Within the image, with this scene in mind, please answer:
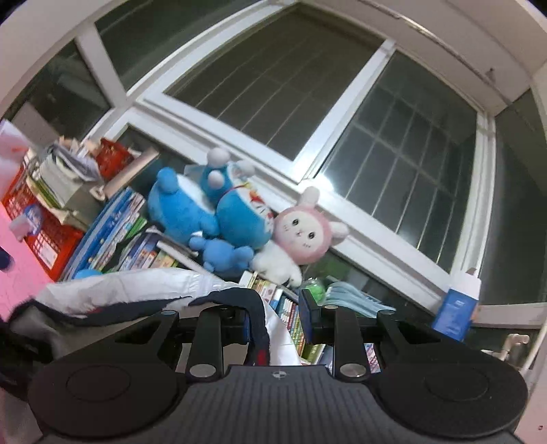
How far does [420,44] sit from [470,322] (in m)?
1.413

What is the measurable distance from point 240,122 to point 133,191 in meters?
0.546

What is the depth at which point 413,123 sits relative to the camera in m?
1.024

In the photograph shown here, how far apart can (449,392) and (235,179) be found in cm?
59.2

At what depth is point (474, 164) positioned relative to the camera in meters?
0.946

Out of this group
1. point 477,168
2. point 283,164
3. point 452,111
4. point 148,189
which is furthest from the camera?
point 452,111

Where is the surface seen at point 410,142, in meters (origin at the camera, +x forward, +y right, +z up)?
(1.002, 0.596, 0.427)

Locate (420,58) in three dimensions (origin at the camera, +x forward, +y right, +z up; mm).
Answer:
(1058, 829, 1041)

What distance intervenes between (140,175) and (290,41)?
1.074m

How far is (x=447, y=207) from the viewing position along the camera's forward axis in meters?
0.950

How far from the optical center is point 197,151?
0.753m

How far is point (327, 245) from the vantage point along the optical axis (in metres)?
0.663

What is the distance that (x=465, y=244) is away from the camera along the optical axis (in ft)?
2.663

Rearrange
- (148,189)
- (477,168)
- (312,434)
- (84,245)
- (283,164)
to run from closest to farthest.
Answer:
(312,434) < (84,245) < (148,189) < (283,164) < (477,168)

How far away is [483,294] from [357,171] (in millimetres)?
668

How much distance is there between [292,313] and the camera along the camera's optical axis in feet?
1.892

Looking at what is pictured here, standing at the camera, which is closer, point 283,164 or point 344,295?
point 344,295

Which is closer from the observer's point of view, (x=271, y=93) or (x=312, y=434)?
(x=312, y=434)

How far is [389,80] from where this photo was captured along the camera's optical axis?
3.438 feet

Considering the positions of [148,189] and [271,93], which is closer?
[148,189]

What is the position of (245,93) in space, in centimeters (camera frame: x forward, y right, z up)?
(94.4, -13.9, 59.4)

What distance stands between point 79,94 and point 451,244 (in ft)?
4.821

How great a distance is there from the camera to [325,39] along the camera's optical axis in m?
1.071
